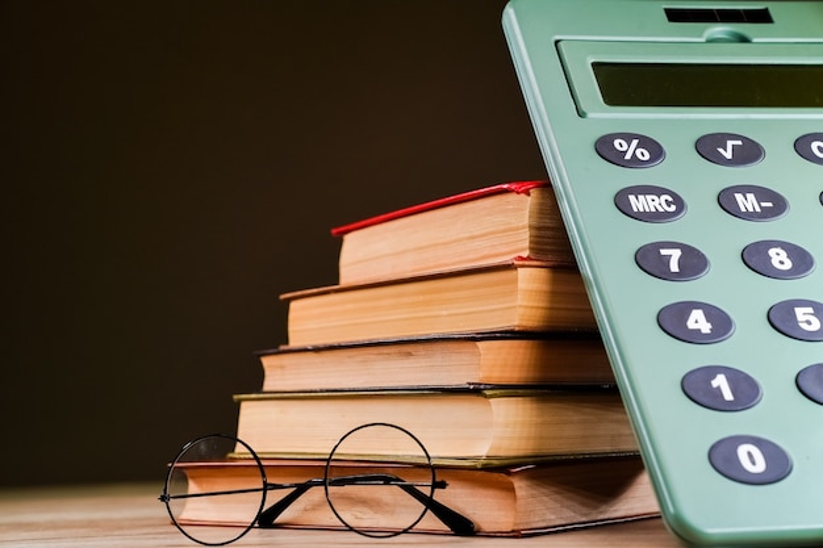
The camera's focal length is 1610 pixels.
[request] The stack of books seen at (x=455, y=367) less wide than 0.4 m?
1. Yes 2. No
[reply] 1. Yes
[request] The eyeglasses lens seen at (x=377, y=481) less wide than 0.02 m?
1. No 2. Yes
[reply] 1. No
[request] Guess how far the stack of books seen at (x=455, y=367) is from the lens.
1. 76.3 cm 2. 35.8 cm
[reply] 1. 76.3 cm
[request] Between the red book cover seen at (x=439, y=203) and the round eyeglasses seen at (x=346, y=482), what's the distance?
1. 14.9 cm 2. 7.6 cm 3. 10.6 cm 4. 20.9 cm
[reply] 1. 14.9 cm
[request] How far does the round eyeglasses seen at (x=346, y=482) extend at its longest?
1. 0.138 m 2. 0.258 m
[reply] 1. 0.138 m
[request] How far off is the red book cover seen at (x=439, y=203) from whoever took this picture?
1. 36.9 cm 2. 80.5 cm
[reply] 2. 80.5 cm
